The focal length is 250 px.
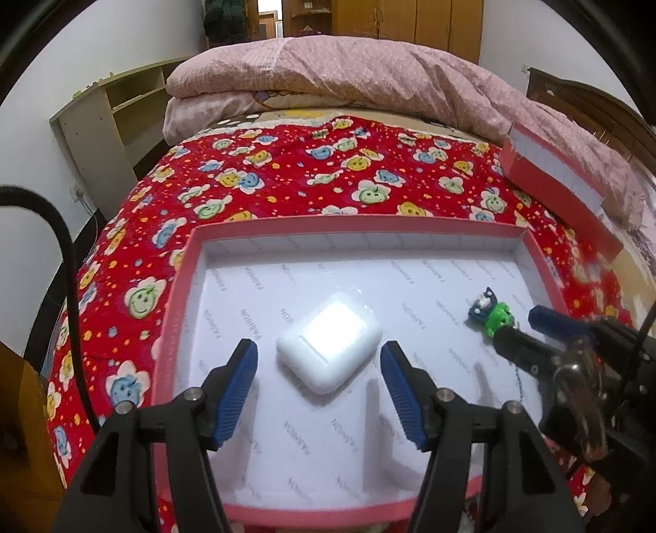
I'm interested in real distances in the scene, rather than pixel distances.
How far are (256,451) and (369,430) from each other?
6.5 centimetres

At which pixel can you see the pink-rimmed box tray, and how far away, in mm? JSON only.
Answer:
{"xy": [176, 312], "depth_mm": 132}

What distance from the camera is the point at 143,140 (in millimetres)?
1217

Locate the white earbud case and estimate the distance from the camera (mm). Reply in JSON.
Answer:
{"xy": [330, 345], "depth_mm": 128}

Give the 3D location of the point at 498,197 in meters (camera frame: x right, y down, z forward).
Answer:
(0.221, -0.101, 0.237)

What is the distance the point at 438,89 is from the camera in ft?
1.449

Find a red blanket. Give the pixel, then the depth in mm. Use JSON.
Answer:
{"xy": [287, 181], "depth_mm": 259}

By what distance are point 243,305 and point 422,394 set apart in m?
0.123

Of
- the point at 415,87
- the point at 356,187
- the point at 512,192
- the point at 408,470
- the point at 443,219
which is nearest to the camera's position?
the point at 408,470

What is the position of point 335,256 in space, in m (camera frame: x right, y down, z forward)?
(0.013, -0.017, 0.181)

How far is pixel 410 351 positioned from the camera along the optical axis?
0.145m

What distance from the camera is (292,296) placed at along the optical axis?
0.165 metres

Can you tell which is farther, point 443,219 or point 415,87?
point 415,87

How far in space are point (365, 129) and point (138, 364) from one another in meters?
0.421

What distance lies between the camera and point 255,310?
0.159 metres

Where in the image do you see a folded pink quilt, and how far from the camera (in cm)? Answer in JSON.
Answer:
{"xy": [349, 78], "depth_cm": 43.9}

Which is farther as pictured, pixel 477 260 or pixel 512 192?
pixel 512 192

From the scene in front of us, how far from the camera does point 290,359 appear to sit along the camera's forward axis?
127 millimetres

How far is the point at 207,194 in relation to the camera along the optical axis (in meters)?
0.246

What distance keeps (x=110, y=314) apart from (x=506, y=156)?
22.02 inches

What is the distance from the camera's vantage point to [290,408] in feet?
0.419
